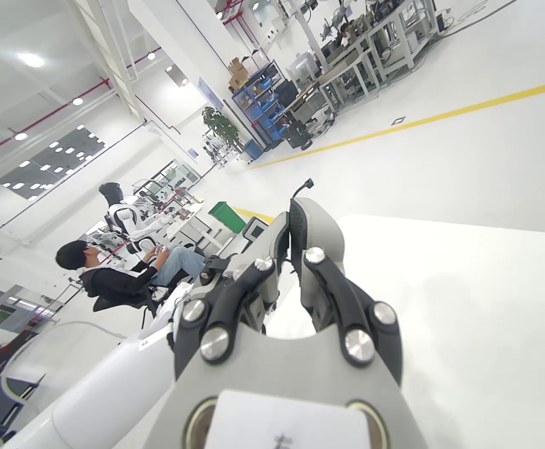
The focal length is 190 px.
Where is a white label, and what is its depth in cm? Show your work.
Pixel: (247, 420)
Opposite edges: (213, 419), (365, 419)
Size in the image = 365 - 213 = 152 px
Real size ~ 3.6 cm
Depth = focal length * real size / size in the image = 190 * 3.6 / 152 = 4.5 cm
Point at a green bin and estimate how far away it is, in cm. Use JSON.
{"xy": [222, 212], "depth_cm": 251.3}
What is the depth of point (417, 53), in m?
3.092
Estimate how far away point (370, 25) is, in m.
2.953
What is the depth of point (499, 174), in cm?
104.9
